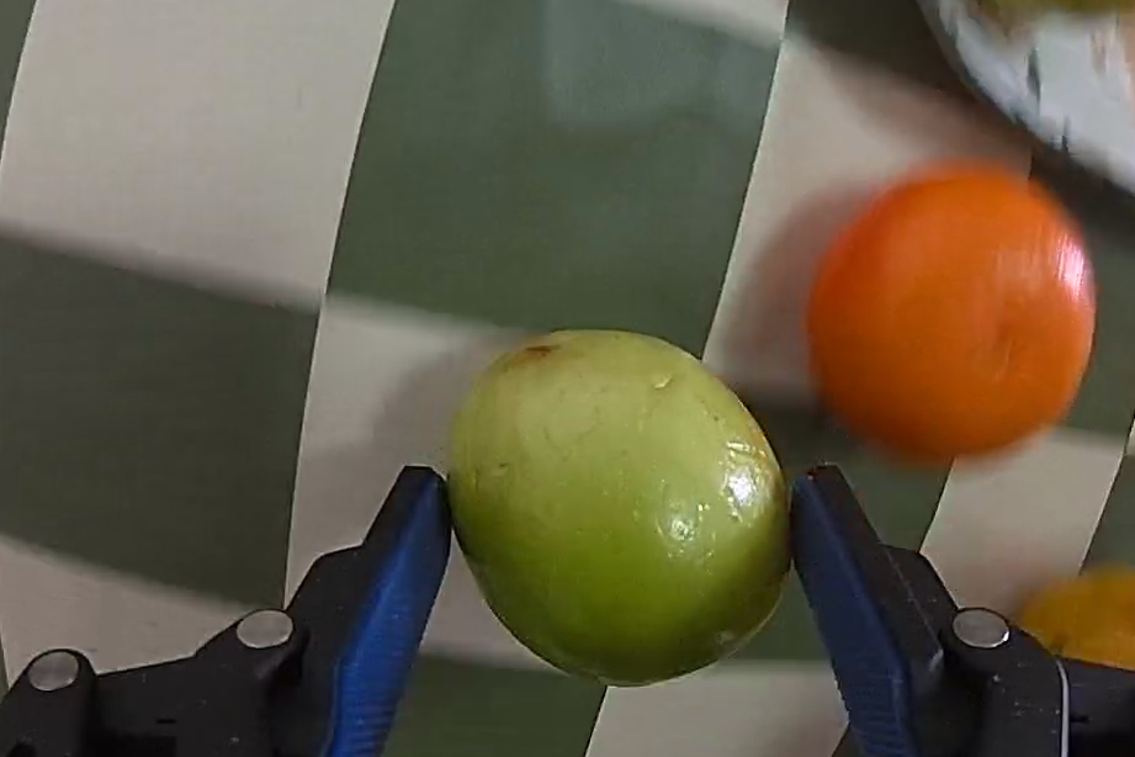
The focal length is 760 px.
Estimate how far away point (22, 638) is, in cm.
12.9
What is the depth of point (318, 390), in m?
0.141
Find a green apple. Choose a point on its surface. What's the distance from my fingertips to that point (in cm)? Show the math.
Where the fingertips would meet: pixel (614, 480), depth ≈ 13.1 cm
Green apple: pixel (620, 511), depth ≈ 9.8 cm
Forward = object depth - fingertip depth = 9.8 - 13.1 = -3.3 cm
Right of the fingertips ≈ 0.1 cm
Down from the fingertips ≈ -0.4 cm
Straight-line distance = √(forward² + right² + down²) = √((-3.3)² + 0.1² + (-0.4)²) = 3.3 cm
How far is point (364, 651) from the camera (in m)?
0.073
